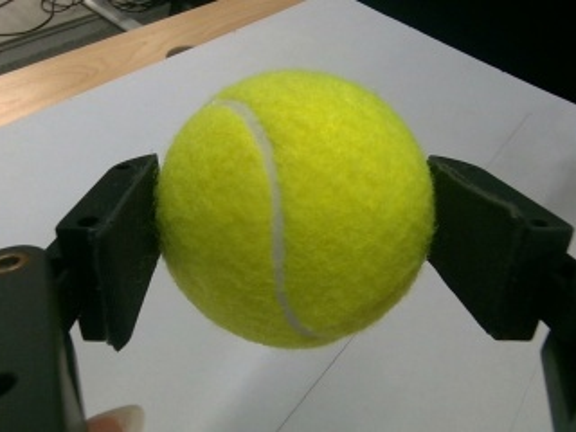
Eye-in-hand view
1. Does the gap between the lens and the spot at pixel x=456, y=110 exceed 57 centimeters? True or false?
false
2. Please tell me the depth of the spot at pixel x=96, y=247 as seen from the camera.
approx. 7.0 centimeters
3. Camera-to-spot at pixel x=540, y=139 range?
approx. 40.0 centimeters
4. Find the depth of the spot at pixel x=296, y=189.
approx. 7.7 centimeters
5. What is the depth value of the spot at pixel x=382, y=67?
approx. 44.2 centimeters
6. Order the spot at pixel x=209, y=229 and the spot at pixel x=495, y=123 by distance to the camera: which is closest?
the spot at pixel x=209, y=229
